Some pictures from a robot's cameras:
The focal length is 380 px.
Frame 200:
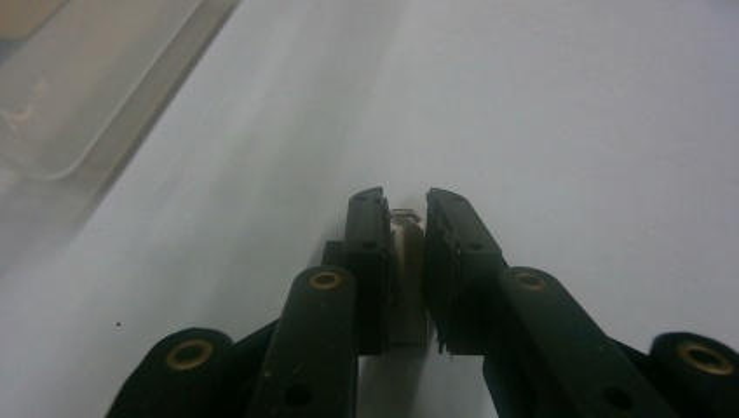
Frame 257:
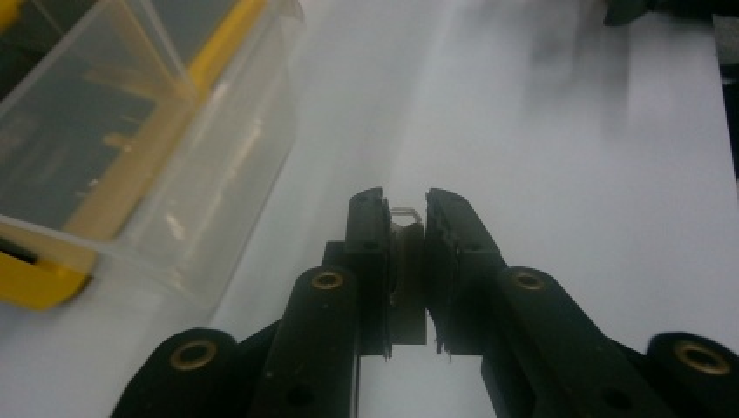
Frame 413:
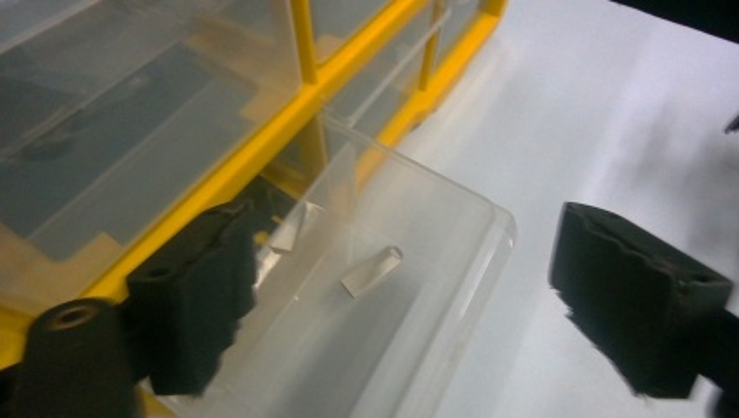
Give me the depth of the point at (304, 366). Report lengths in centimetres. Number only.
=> 21.1
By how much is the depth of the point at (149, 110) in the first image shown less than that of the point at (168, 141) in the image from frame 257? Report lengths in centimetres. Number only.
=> 8.6
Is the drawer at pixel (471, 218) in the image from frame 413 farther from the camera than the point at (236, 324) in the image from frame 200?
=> Yes.
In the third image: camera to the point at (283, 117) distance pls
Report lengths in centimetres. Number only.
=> 14.5
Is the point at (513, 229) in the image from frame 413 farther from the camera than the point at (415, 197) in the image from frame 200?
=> Yes.
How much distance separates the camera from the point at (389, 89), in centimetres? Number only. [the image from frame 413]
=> 23.2
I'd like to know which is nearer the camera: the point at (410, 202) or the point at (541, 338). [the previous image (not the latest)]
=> point at (541, 338)
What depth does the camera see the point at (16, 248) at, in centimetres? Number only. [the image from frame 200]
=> 10.9
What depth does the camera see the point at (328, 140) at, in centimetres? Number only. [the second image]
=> 24.4
